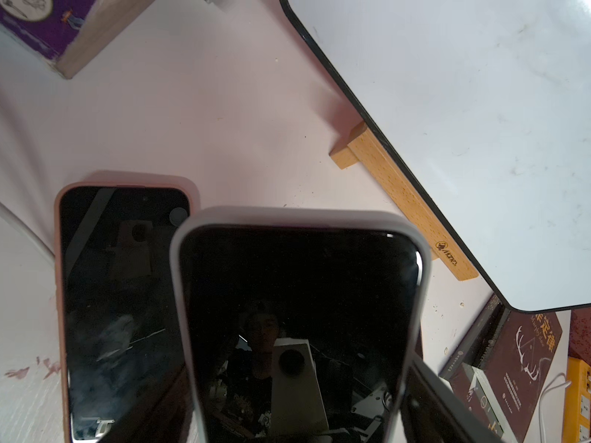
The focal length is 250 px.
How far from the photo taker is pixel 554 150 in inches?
7.23

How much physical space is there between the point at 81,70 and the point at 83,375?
180 millimetres

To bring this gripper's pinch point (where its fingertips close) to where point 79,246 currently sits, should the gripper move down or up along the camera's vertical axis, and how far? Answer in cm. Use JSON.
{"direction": "up", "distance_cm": 3.6}

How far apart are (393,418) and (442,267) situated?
0.290m

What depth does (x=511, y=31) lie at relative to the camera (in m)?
0.150

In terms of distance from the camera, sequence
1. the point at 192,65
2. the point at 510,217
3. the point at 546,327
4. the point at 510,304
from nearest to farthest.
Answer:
the point at 192,65
the point at 510,217
the point at 510,304
the point at 546,327

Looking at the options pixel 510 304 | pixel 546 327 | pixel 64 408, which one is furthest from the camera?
pixel 546 327

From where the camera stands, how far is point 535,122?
0.176 m

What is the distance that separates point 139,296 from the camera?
162 millimetres

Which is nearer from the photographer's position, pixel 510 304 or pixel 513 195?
pixel 513 195

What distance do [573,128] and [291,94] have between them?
0.214 metres

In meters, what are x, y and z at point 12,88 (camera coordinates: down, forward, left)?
(-0.075, 0.148, 0.169)

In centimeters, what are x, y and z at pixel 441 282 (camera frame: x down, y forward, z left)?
(7.5, 32.9, -19.4)

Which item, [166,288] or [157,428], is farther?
[166,288]

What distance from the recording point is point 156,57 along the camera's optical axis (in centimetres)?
18.4

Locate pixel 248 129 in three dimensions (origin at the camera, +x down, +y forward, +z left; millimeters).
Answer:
(-74, 214, 41)

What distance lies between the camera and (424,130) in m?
0.200

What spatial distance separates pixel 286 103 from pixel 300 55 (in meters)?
0.050

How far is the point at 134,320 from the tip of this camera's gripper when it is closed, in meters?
0.122

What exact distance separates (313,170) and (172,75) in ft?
0.446

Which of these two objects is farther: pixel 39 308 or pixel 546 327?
pixel 546 327

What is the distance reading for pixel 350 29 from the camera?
17.2 cm

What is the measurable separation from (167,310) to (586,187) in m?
0.328

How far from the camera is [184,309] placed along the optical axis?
0.075m

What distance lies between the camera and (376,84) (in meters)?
0.189

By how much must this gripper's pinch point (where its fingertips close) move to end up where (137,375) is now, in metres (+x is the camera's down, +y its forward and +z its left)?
(0.042, 0.064, 0.101)

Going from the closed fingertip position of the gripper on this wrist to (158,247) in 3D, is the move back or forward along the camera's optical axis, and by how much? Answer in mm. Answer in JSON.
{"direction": "forward", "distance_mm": 73}
